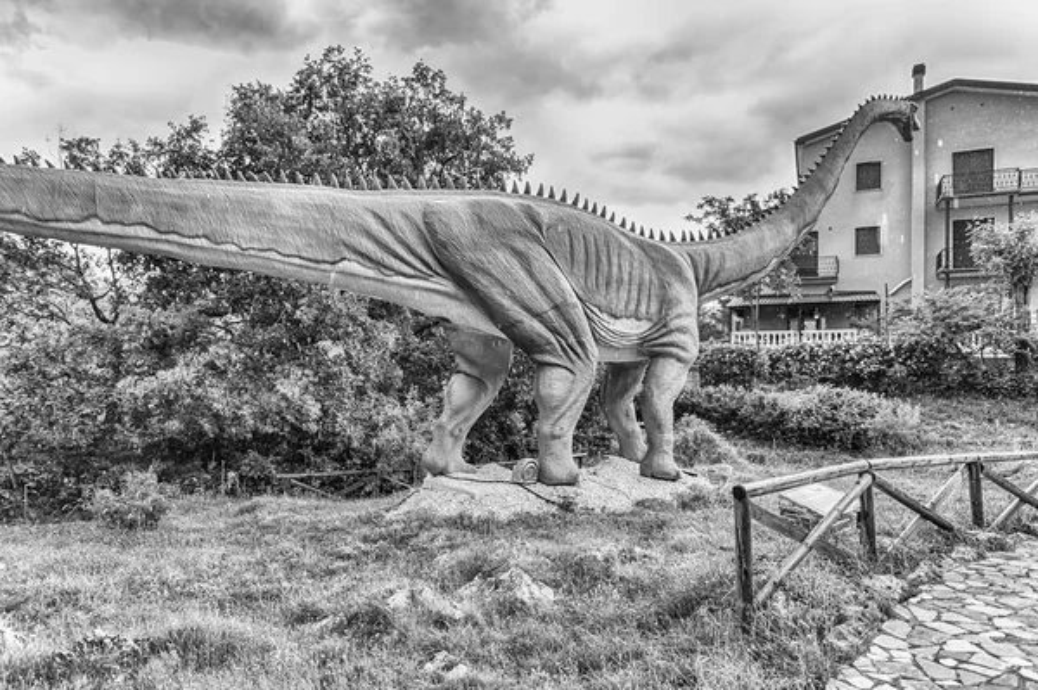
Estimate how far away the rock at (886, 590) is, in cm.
428.1
